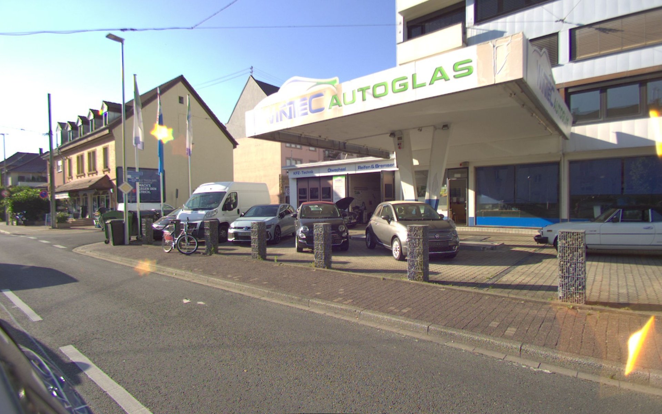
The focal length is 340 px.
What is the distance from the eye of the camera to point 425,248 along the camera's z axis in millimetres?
6118

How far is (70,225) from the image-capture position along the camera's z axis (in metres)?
29.4

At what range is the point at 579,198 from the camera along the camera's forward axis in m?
13.9

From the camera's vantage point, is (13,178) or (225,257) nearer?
(225,257)

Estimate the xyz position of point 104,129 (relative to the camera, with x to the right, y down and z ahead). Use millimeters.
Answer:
(-17416, -5852, 27113)

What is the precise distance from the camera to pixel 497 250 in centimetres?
1011

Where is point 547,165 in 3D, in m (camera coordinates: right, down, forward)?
(9.38, -1.66, 14.60)

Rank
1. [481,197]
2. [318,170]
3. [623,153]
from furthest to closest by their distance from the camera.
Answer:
[318,170] > [481,197] > [623,153]

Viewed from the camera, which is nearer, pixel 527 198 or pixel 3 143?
pixel 527 198

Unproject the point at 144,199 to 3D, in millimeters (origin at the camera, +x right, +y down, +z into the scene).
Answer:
(-15298, -477, 28964)

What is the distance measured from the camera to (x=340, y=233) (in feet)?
33.4

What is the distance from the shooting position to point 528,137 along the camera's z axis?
14345mm

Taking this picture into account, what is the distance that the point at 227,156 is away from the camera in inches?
1397

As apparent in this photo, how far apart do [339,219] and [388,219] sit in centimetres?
179

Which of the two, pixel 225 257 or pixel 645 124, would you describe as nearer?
pixel 225 257

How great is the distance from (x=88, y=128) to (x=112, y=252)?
27368mm

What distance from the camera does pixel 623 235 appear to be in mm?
8124

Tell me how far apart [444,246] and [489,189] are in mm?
9261

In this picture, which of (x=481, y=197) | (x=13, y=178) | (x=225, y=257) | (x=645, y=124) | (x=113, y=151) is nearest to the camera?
(x=225, y=257)

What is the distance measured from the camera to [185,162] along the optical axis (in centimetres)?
3194

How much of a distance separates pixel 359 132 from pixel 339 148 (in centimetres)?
209

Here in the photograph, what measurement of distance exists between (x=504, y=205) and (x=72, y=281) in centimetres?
1593

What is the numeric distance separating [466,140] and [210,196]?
37.0ft
